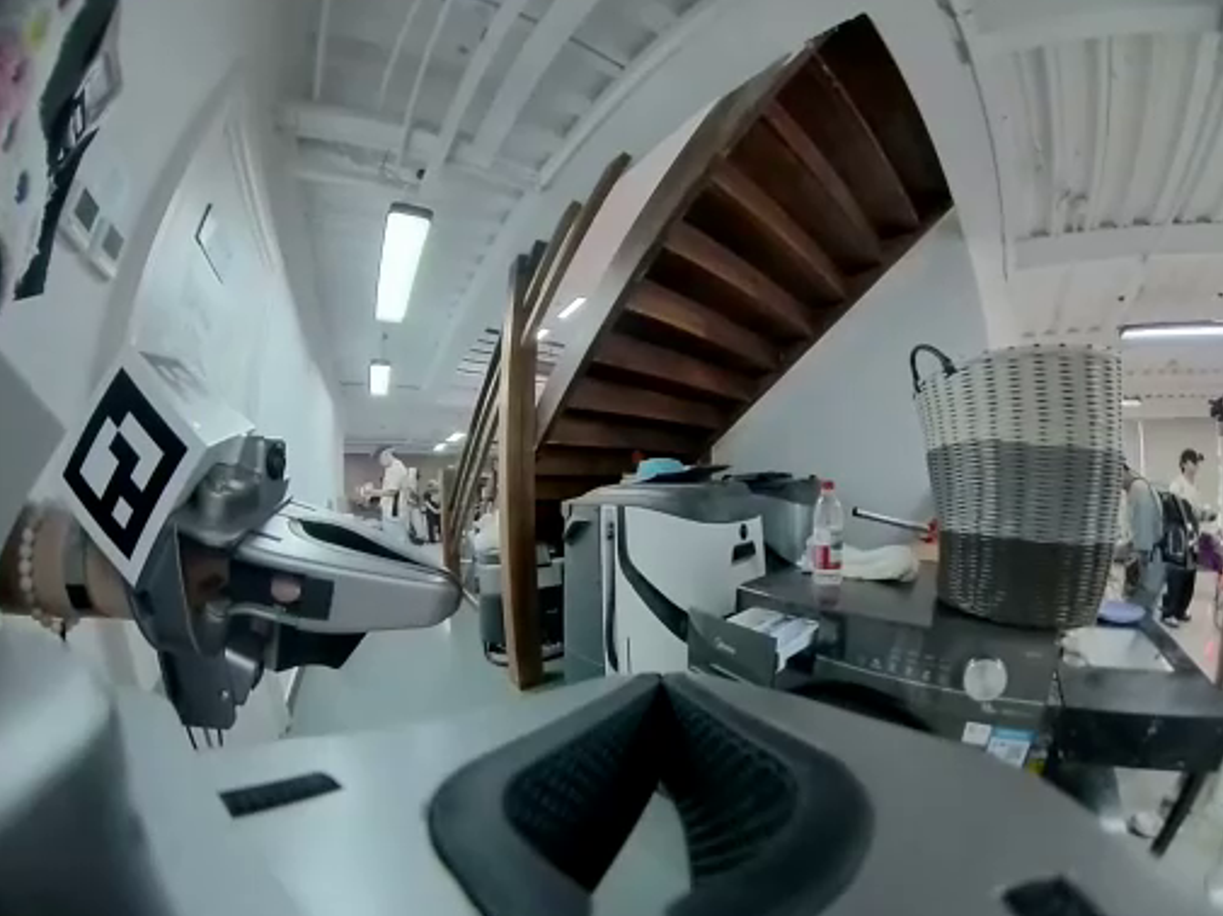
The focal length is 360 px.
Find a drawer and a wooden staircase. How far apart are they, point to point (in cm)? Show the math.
Drawer: pixel (764, 640), depth ≈ 52.3 cm
Wooden staircase: pixel (524, 495), depth ≈ 177.6 cm
Gap across the image ≈ 88.0 cm
Depth gap = 177.6 - 52.3 = 125.3 cm
Total distance = sqrt(gap across the image^2 + depth gap^2) = sqrt(88.0^2 + 125.3^2) = 153.1 cm
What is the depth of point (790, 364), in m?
2.064
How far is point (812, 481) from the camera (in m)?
1.671
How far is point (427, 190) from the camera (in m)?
1.353
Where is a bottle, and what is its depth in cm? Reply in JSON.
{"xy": [829, 529], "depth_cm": 73.4}
